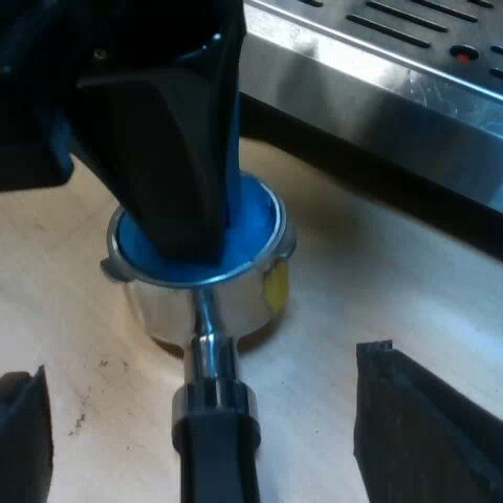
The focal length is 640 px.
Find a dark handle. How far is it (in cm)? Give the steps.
Pixel: (216, 442)
Opposite edges: (180, 457), (254, 457)
Apparent size = 254 − 180 = 74 px
Real size ≈ 2.0 cm
Distance = focal length × real size ÷ apparent size = 640 × 2.0 ÷ 74 = 17.3 cm
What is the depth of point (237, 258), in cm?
19.6
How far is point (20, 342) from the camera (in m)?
0.229
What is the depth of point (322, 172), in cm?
28.9
